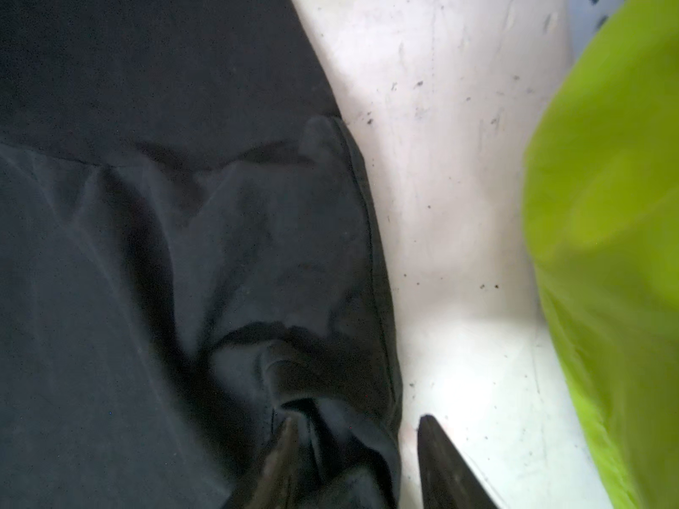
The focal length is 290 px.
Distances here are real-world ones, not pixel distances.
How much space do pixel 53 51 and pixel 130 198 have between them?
3.56 inches

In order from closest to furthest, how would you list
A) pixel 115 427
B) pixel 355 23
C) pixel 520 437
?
1. pixel 520 437
2. pixel 355 23
3. pixel 115 427

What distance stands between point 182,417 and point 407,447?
0.109 m

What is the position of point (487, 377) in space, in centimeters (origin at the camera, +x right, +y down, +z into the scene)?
(6.9, 5.3, 12.5)

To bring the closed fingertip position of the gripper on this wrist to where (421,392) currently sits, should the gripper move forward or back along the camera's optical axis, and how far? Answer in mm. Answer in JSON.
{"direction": "forward", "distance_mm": 41}

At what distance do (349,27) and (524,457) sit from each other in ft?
0.676

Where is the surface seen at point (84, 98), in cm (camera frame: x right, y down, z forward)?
(-13.8, -8.0, 17.0)

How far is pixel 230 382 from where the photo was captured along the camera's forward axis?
0.144 metres

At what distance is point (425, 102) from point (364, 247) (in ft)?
0.226

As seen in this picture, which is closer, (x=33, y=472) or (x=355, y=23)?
(x=355, y=23)

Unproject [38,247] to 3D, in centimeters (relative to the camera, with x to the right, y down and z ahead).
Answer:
(-17.7, -0.4, 18.1)

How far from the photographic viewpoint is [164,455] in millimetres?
160

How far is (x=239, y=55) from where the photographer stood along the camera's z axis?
0.500 ft

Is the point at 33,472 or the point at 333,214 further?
the point at 33,472

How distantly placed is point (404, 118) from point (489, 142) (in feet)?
0.131

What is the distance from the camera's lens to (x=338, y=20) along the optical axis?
14.4 cm

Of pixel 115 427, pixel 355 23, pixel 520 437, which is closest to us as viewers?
pixel 520 437

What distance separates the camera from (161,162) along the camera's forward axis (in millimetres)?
156

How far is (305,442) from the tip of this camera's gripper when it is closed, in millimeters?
51

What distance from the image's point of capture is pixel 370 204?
5.31 inches

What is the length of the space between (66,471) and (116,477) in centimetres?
4.1

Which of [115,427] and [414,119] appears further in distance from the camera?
[115,427]

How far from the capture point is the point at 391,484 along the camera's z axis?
0.122 m

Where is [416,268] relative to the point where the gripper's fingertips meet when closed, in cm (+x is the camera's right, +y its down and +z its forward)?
(3.1, -4.8, 4.2)

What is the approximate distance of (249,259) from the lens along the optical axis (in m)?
0.144

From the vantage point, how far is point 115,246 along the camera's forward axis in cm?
15.3

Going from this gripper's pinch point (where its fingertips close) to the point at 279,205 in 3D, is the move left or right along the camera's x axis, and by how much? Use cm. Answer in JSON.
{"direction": "left", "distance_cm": 3.4}
